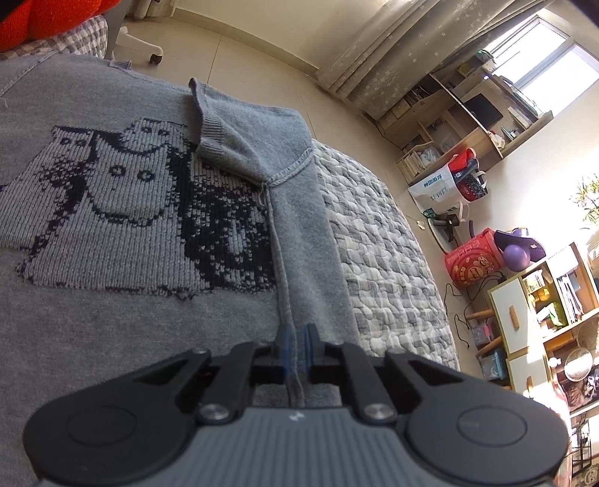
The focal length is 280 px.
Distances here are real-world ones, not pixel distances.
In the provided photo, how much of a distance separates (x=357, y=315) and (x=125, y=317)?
185 mm

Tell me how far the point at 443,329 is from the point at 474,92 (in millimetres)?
2488

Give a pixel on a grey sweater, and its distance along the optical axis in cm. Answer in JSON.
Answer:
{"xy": [112, 318], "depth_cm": 12.3}

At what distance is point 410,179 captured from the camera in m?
1.797

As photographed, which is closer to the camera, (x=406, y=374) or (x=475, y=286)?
(x=406, y=374)

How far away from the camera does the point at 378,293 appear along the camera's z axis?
278mm

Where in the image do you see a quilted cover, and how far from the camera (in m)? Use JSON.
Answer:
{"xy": [385, 262], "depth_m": 0.315}

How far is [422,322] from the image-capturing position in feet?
1.003

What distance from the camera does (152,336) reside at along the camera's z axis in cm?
13.2

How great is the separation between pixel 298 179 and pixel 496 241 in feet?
4.997

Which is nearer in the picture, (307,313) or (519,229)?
(307,313)

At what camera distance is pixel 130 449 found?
0.042m

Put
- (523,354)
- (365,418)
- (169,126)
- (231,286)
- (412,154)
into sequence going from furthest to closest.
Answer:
(412,154)
(523,354)
(169,126)
(231,286)
(365,418)

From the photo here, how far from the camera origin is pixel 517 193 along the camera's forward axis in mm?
1336

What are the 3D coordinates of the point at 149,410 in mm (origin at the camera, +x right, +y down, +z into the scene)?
(-36, 36, 56)

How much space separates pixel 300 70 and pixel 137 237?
2.203 metres

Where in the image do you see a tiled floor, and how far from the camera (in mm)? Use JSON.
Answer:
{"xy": [254, 76], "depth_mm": 1312}

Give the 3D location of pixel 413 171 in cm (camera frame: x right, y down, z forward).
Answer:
(84.4, -66.0, 179.5)

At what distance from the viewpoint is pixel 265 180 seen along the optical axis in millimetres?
232

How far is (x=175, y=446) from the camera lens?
4.6 cm
